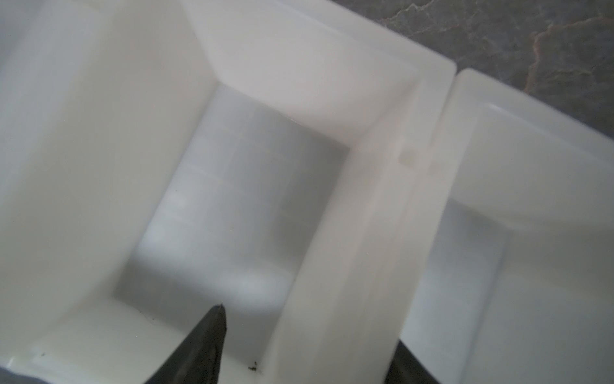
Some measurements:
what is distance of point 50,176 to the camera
0.073 meters
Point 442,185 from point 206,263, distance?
0.130 meters
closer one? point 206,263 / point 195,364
point 195,364
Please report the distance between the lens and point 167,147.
0.120 meters
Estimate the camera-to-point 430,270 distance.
0.145 meters
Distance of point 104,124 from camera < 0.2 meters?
yes
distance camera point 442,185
0.072 meters
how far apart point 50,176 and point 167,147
0.052 meters
